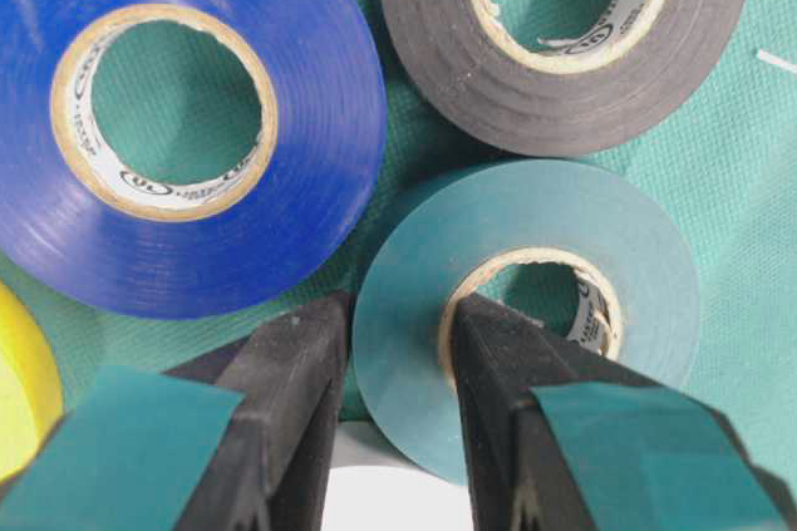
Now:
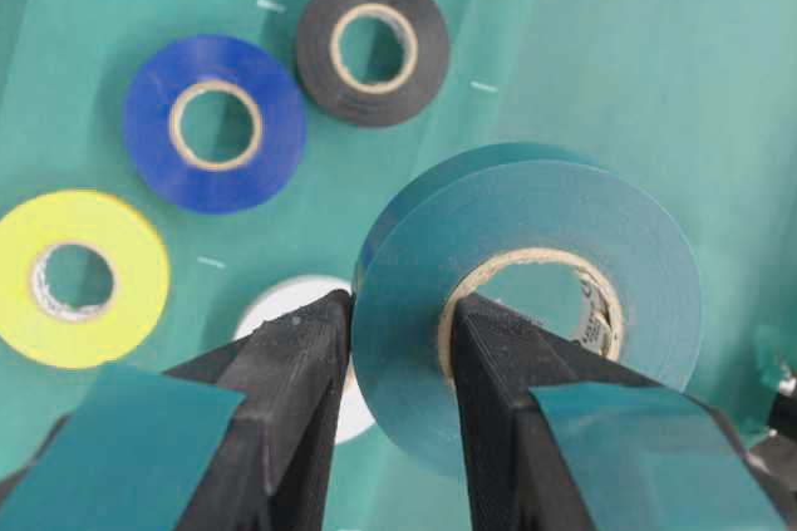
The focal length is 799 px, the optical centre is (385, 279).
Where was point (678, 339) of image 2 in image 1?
moved
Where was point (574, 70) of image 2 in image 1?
out of view
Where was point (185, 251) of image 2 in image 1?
[97, 359]
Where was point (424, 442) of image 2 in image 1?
moved
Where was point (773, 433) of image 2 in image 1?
out of view
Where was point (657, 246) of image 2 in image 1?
moved
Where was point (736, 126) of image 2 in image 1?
out of view
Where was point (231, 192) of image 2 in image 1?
[195, 271]
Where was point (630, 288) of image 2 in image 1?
moved
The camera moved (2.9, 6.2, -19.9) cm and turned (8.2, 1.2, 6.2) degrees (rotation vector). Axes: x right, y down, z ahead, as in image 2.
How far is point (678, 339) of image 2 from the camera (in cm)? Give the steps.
Match in image 1: it moved, so can't triangulate
Depth by eye ≈ 15.5 cm
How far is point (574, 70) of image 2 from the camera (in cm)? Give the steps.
Match in image 1: out of view, so can't triangulate
Depth by eye ≈ 39.3 cm
